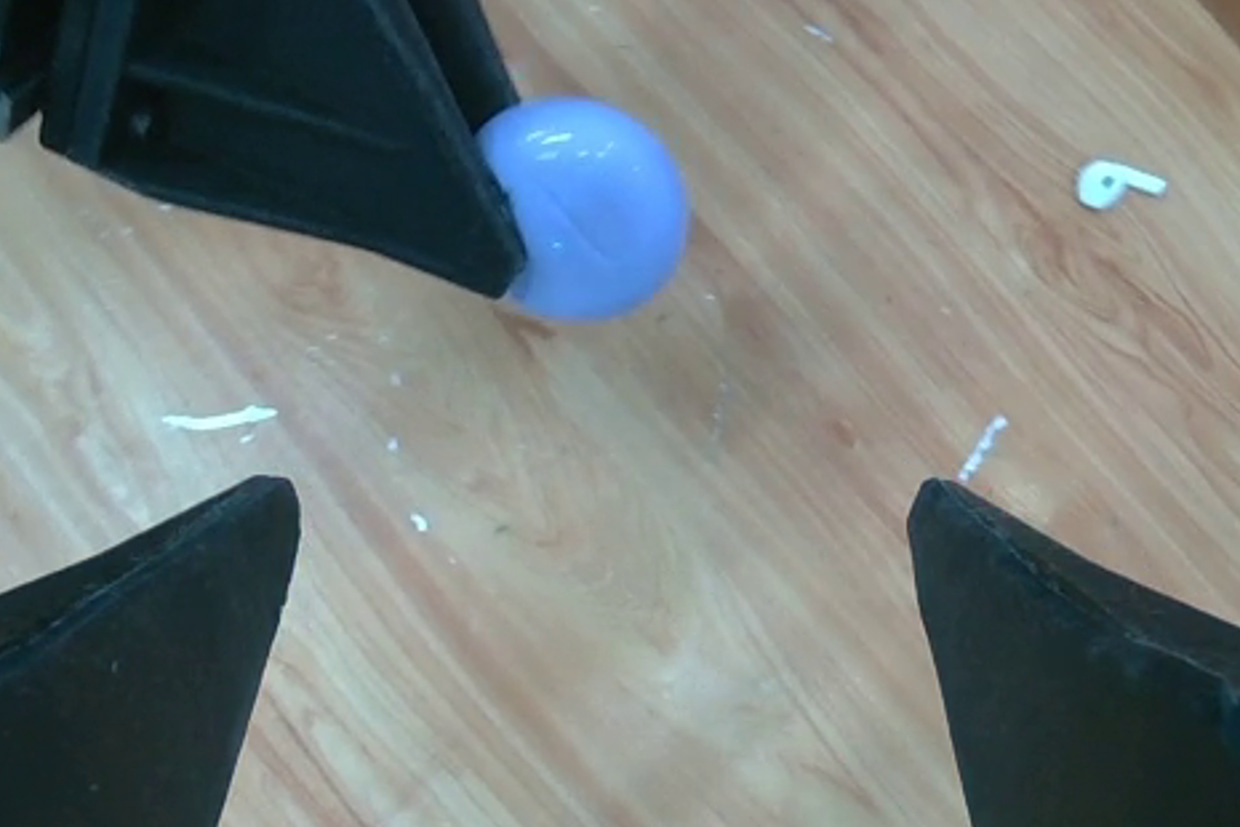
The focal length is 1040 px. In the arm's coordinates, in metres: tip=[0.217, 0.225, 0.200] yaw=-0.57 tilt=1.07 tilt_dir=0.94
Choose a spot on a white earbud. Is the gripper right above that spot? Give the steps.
White earbud: pixel (1121, 182)
Going straight down, the gripper lands at: (568, 549)
Error right in the image ≈ 0.189 m
Error up in the image ≈ 0.125 m
Image right, in the arm's axes = (cos(yaw), sin(yaw)) = (cos(-0.57), sin(-0.57)) = (0.842, -0.540)
Image up, in the arm's axes = (-sin(yaw), cos(yaw)) = (0.540, 0.842)
Move = error right × image right + error up × image up = 0.189 × (0.842, -0.540) + 0.125 × (0.540, 0.842) = (0.227, 0.003) m
Target = tip + move = (0.217, 0.225) + (0.227, 0.003) = (0.444, 0.228) m
Distance to move = √(0.227² + 0.003²) = 0.227 m
Lined up (within 0.02 m)? 0.227 ≥ 0.02, so no
